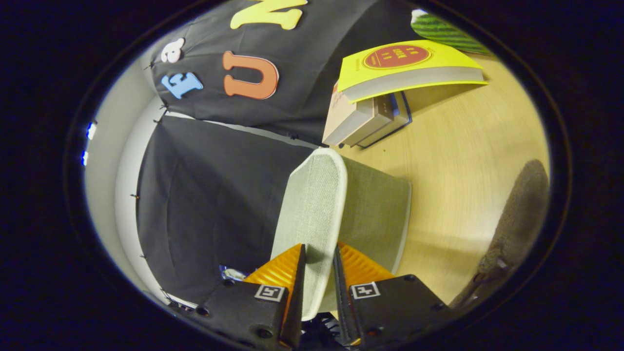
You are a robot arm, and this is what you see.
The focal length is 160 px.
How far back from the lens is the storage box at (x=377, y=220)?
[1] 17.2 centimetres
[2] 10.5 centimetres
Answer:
[1] 17.2 centimetres
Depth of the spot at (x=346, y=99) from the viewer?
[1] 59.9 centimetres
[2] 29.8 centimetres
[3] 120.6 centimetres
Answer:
[2] 29.8 centimetres
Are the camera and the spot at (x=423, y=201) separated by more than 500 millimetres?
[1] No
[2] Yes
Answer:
[1] No
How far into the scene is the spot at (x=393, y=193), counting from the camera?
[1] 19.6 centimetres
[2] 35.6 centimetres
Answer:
[1] 19.6 centimetres
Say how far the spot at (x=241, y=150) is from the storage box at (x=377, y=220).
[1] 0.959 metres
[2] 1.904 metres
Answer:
[1] 0.959 metres
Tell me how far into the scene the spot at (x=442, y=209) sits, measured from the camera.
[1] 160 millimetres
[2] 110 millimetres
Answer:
[1] 160 millimetres
